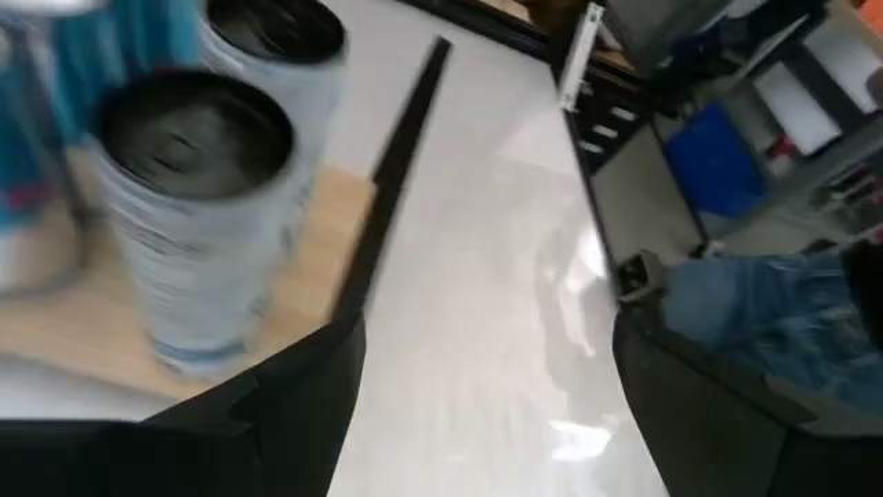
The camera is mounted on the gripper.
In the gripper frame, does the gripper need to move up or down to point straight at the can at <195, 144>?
up
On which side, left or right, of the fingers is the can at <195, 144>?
left
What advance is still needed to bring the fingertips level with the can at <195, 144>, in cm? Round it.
4
